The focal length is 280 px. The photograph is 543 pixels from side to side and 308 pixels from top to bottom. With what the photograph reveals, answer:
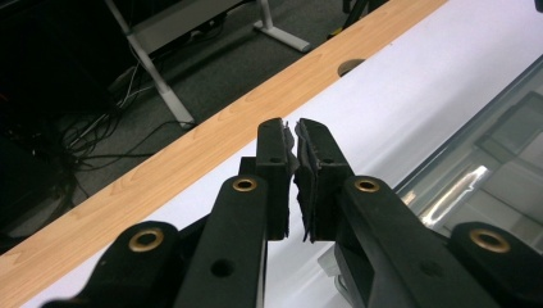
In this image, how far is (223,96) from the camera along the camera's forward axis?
59.27 inches

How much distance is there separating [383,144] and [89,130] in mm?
1753

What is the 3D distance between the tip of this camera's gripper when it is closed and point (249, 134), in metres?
0.247

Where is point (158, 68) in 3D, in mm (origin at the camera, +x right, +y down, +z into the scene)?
(-752, -567, 1841)

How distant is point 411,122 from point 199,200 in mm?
232

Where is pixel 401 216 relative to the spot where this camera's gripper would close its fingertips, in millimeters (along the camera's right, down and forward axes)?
(21, 13, -46)

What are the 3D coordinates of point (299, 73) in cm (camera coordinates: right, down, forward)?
(4.1, -11.7, 40.7)

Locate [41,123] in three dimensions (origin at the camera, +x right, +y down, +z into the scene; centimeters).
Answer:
(-124.7, -16.4, 149.6)

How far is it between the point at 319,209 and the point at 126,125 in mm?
1680

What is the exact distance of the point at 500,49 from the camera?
324 millimetres

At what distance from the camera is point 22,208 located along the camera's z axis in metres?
1.146

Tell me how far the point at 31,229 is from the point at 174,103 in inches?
33.65

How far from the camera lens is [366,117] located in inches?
11.87

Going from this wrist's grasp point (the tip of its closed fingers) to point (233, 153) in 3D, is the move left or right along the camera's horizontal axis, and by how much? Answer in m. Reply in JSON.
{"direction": "left", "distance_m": 0.056}

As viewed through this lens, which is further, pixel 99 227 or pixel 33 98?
pixel 33 98

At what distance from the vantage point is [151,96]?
165.2 centimetres

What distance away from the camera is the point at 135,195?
1.089 feet

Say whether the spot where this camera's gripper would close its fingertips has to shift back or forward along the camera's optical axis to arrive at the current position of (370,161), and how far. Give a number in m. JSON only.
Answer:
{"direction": "forward", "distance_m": 0.155}

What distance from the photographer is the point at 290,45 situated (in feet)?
5.427

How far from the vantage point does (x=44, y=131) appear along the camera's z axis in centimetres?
146.1

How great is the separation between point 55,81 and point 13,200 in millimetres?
567

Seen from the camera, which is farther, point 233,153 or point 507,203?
point 233,153

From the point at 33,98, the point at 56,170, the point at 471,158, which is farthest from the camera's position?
the point at 33,98

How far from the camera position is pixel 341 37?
1.442ft

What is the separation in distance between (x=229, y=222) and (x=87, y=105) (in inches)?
65.90

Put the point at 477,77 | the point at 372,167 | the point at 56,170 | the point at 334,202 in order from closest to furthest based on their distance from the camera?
1. the point at 334,202
2. the point at 372,167
3. the point at 477,77
4. the point at 56,170

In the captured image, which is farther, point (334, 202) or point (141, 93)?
point (141, 93)
